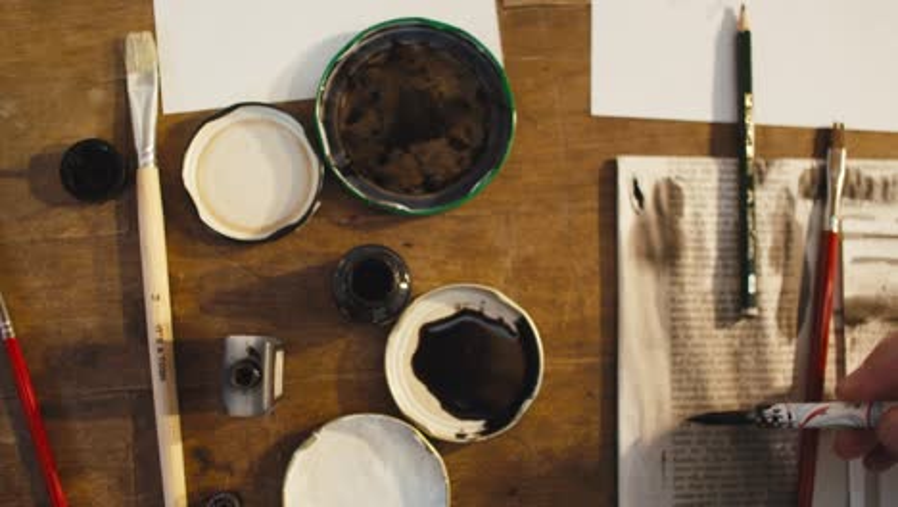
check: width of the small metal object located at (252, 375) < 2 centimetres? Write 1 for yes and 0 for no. 0
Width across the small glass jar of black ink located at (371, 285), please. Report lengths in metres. 0.042 metres
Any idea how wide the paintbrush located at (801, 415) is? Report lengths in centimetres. 1.3 centimetres
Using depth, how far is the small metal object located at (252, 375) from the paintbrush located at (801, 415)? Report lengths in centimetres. 28.7 centimetres
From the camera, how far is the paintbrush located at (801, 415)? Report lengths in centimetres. 49.2 centimetres
